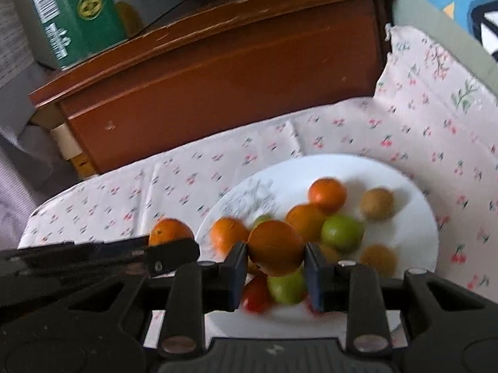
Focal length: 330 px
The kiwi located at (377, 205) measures 3.0 cm across.
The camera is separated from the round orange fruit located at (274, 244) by 13.4 cm.
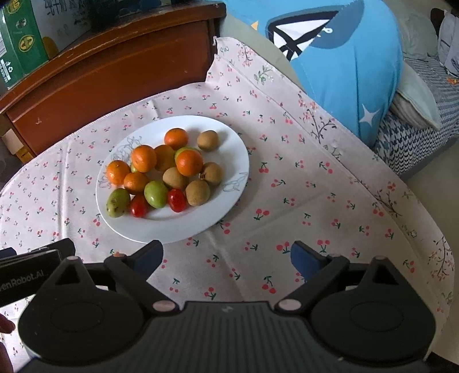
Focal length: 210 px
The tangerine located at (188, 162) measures 3.0 cm across.
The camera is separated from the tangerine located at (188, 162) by 22.7 cm.
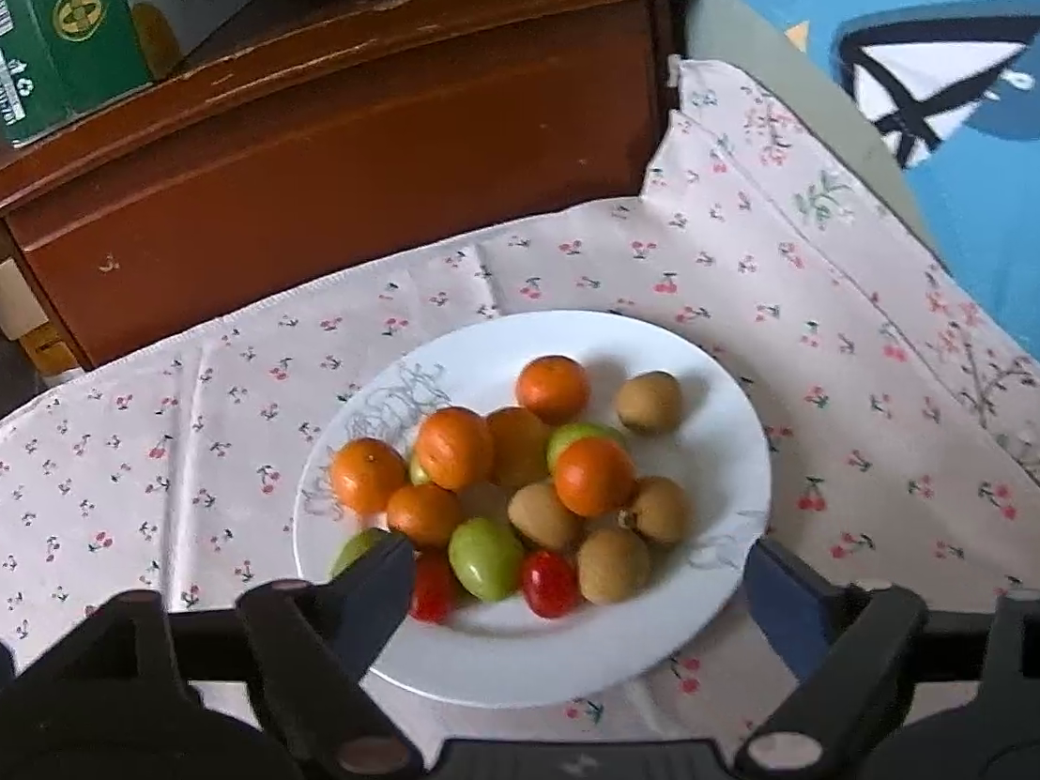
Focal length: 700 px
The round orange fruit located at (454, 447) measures 3.2 cm across.
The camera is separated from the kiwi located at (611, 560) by 24.6 cm.
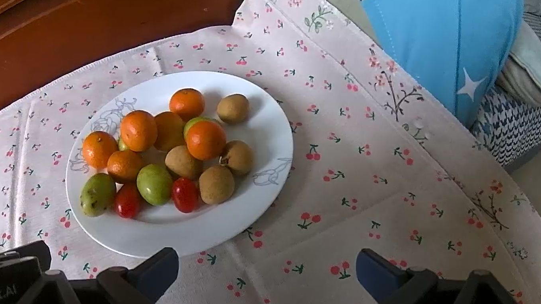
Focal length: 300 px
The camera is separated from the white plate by 20.9 cm.
